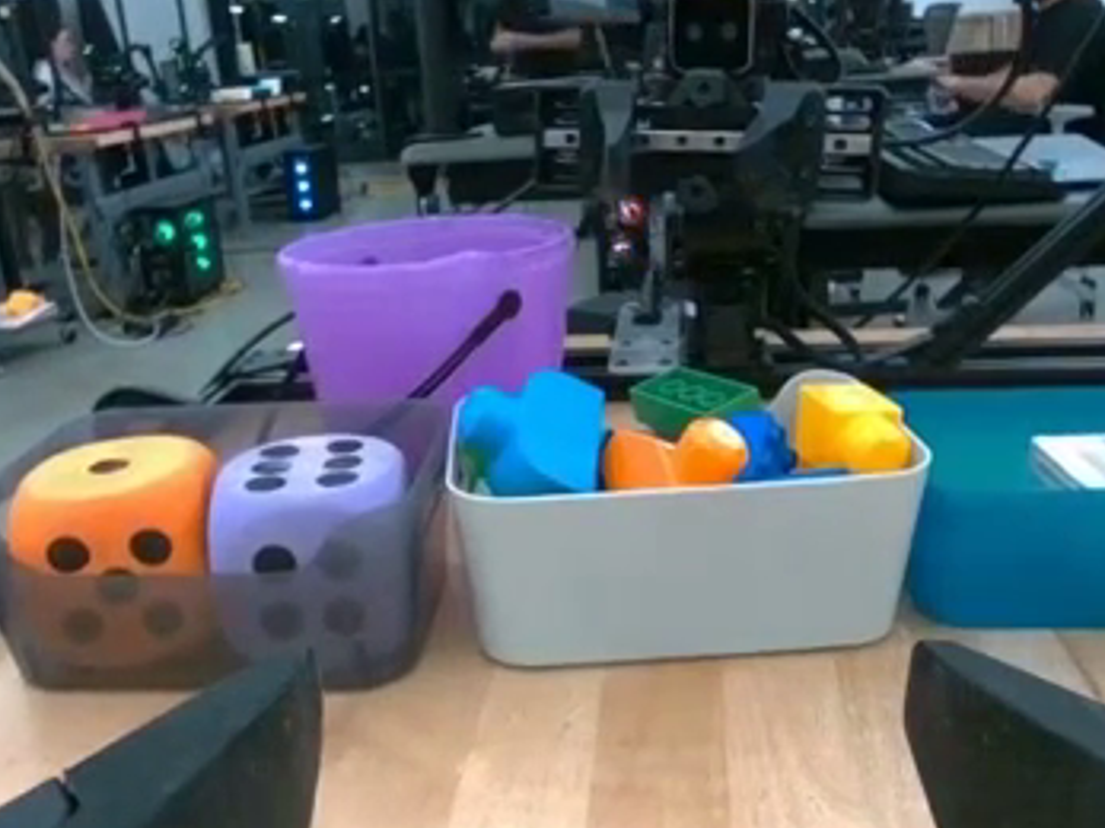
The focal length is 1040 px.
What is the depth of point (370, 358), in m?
0.584
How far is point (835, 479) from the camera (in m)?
0.392
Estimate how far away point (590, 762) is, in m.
0.377
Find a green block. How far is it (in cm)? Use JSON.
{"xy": [683, 393], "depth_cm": 50.8}
